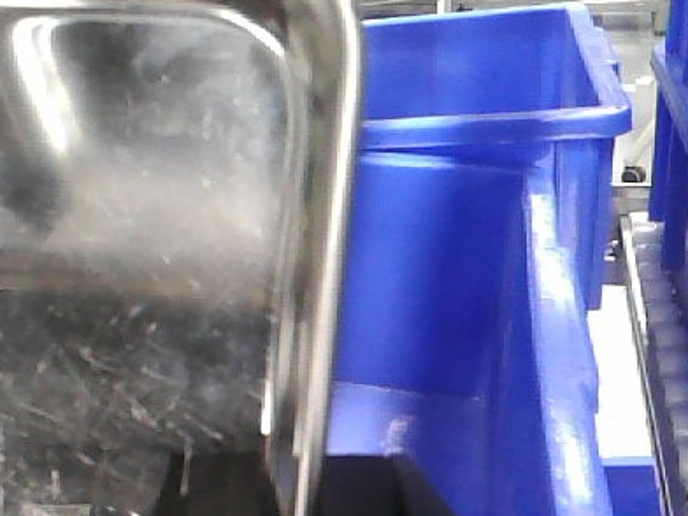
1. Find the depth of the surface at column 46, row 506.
16.7 centimeters.
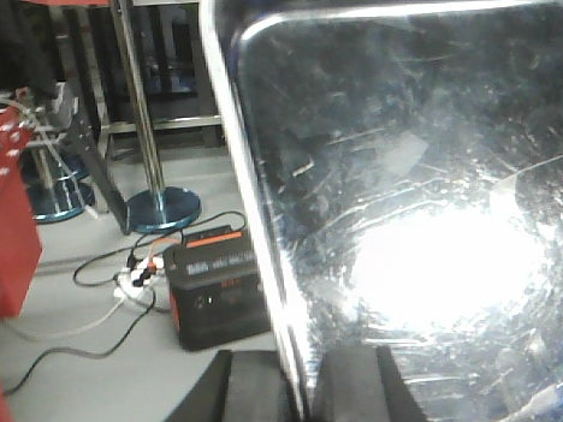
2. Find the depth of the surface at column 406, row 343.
20.9 centimeters.
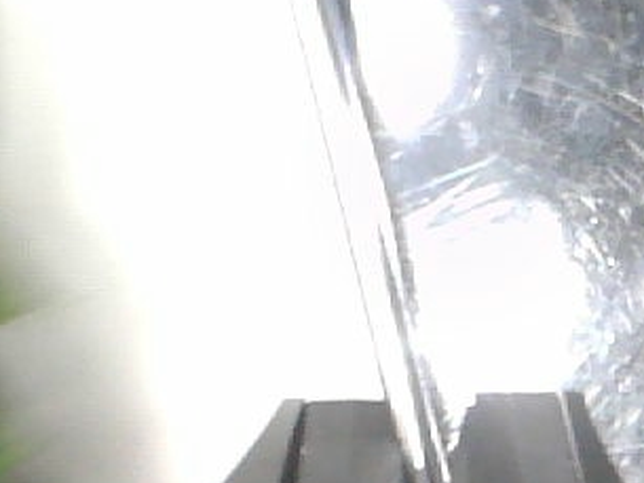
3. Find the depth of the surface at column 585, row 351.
18.0 centimeters.
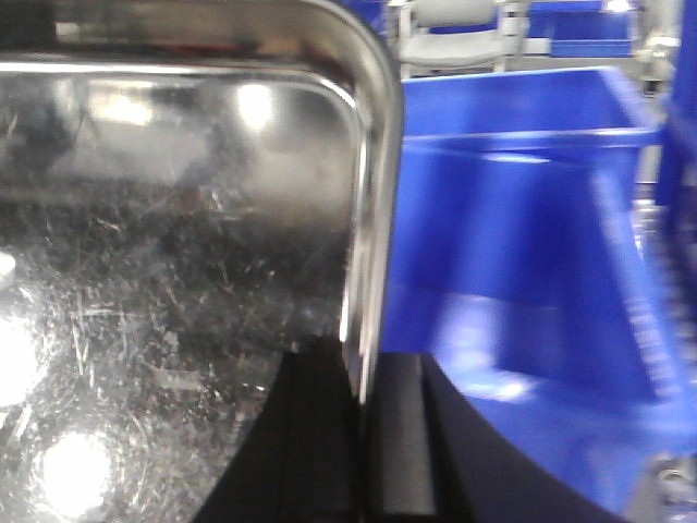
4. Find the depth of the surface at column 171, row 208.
17.1 centimeters.
